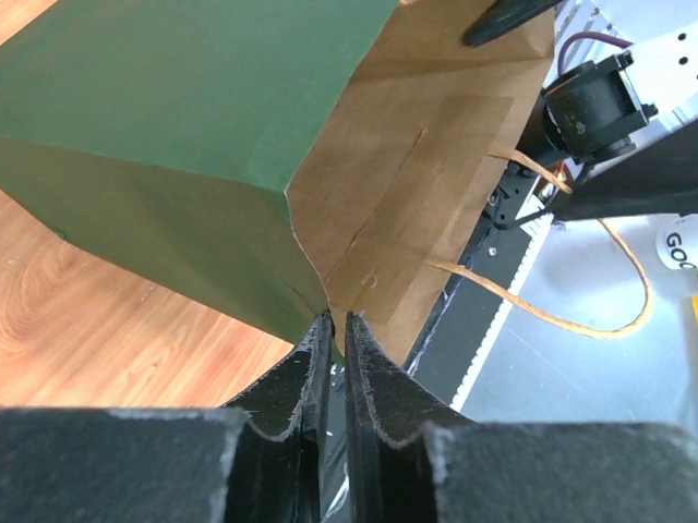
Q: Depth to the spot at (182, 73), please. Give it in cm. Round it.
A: 16 centimeters.
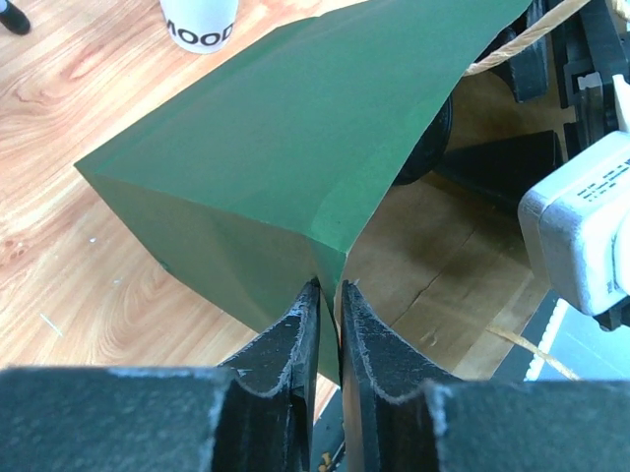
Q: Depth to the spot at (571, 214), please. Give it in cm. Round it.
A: 11 centimeters.
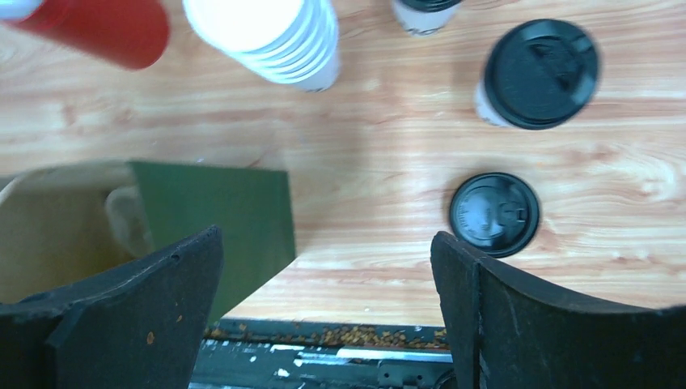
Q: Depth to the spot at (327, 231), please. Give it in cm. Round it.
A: 44 centimeters.
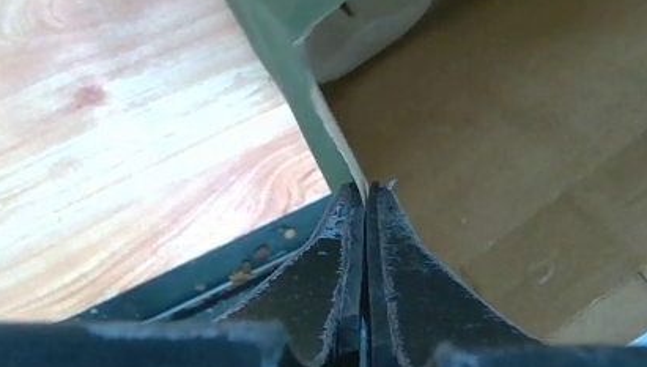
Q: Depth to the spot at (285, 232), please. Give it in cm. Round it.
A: 44 centimeters.
